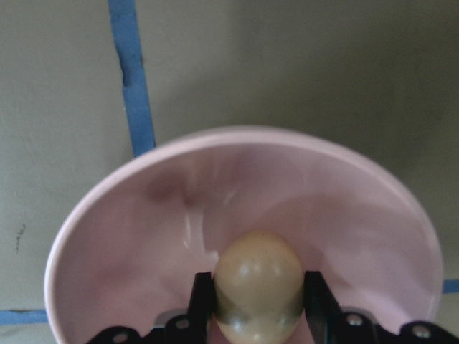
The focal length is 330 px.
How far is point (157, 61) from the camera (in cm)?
13.3
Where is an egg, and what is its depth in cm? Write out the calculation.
Position in the image: (259, 274)
Endpoints: (215, 287), (303, 287)
Size in pixels = 303 - 215 = 88 px
Real size: about 3.8 cm
Distance = focal length * real size / size in pixels = 330 * 3.8 / 88 = 14.2 cm
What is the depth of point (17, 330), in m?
0.19
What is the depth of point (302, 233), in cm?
15.9
